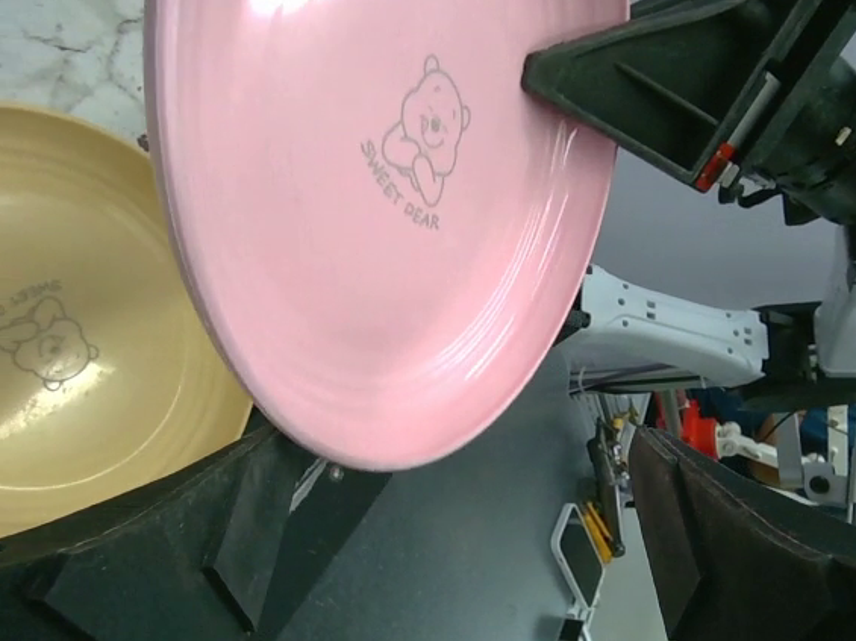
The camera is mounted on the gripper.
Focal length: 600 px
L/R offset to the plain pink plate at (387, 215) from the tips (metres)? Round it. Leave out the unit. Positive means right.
-0.02

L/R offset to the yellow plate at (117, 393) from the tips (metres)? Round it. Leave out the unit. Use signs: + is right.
-0.18

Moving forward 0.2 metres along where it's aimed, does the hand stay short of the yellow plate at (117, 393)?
nope

